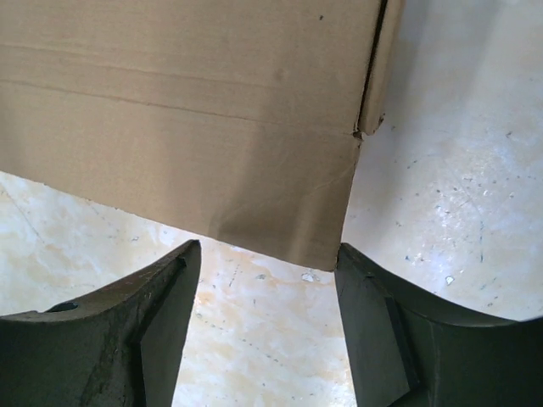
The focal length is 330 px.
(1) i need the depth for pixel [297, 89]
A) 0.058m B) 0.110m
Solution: B)
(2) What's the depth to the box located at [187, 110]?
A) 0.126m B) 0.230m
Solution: A)
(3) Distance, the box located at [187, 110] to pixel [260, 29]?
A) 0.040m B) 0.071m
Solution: A)
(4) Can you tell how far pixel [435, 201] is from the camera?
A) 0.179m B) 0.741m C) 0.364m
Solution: A)
